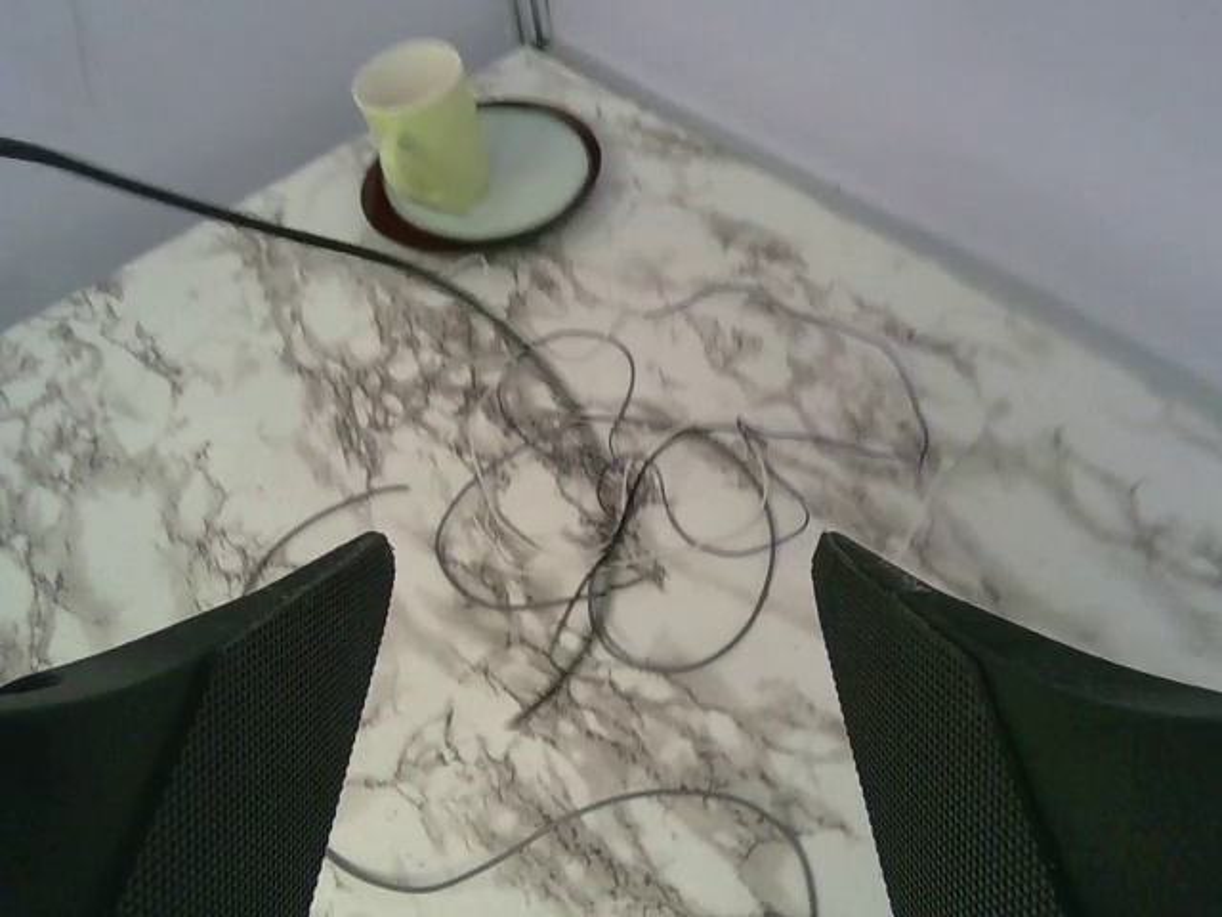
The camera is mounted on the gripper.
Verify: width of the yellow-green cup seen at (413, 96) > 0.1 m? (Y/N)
N

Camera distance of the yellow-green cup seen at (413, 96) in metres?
0.562

